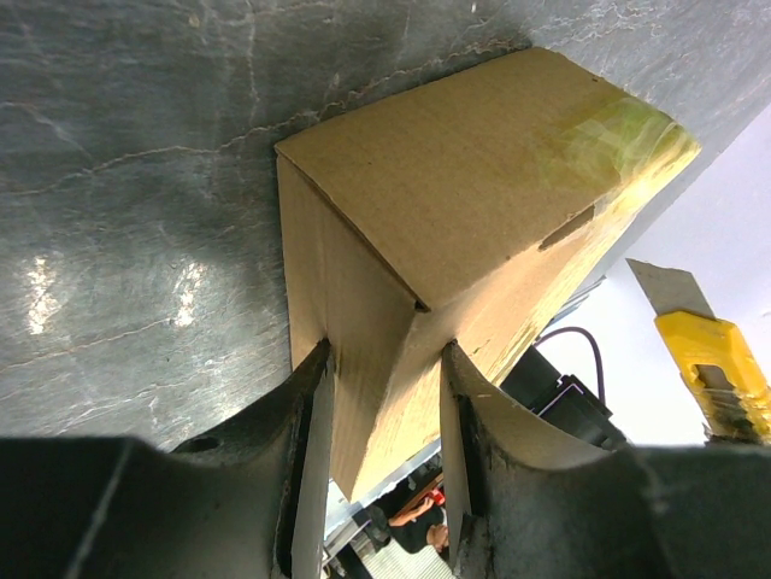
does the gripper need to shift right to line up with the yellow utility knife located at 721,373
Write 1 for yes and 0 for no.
1
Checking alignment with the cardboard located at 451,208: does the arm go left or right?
Right
